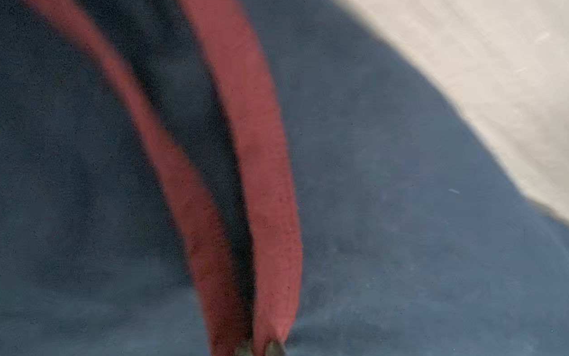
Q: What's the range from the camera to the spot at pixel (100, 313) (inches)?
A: 4.1 in.
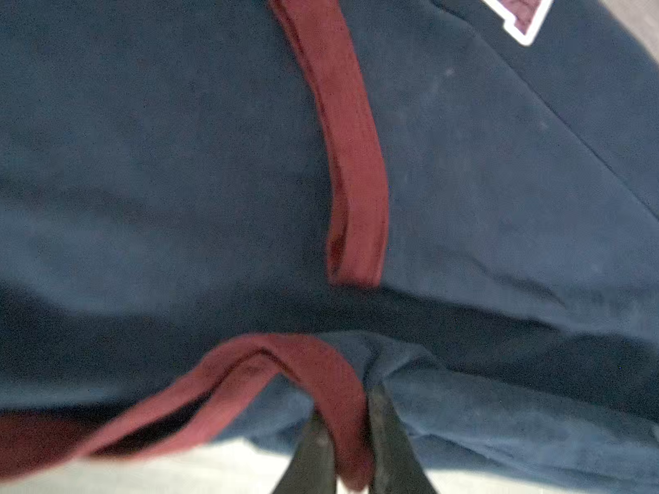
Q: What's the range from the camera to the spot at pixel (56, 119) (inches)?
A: 3.7 in.
